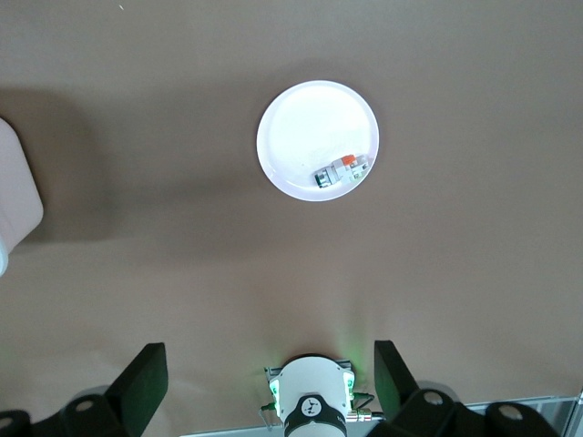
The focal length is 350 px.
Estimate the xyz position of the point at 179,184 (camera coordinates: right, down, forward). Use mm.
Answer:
(-186, -58, 575)

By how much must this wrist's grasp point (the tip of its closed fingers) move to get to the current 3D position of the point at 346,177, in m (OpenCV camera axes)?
(0.092, -0.124, 0.377)

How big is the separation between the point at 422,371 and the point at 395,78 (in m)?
0.63

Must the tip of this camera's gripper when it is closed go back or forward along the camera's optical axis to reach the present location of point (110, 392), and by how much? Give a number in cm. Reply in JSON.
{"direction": "back", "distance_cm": 4.9}

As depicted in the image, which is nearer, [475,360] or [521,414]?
[521,414]

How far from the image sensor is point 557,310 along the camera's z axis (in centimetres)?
71.4

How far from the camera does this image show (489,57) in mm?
499

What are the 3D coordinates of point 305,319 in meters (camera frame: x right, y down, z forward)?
(0.024, 0.199, 0.708)

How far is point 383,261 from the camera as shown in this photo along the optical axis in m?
0.65

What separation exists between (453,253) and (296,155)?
0.34 metres

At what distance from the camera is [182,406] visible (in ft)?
2.70

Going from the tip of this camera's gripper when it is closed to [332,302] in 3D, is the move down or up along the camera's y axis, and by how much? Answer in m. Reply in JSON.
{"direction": "down", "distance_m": 0.103}

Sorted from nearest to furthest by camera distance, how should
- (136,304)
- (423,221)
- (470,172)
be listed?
(470,172) < (423,221) < (136,304)

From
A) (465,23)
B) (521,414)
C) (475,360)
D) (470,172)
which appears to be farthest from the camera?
(475,360)

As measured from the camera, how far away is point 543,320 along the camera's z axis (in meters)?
0.73

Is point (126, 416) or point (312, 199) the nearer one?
point (126, 416)

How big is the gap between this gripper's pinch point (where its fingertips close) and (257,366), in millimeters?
662

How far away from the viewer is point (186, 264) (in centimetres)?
64.4

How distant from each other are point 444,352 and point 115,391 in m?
0.79

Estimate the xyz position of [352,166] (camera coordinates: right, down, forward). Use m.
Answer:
(0.088, -0.081, 0.532)

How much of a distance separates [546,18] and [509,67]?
6.9 cm

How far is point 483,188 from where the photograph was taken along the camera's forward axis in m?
0.59

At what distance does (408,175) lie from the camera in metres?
0.58

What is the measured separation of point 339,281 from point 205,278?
25.2 cm

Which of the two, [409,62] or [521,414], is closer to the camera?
[521,414]

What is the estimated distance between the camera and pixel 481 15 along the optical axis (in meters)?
0.47

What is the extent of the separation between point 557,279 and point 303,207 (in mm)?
523
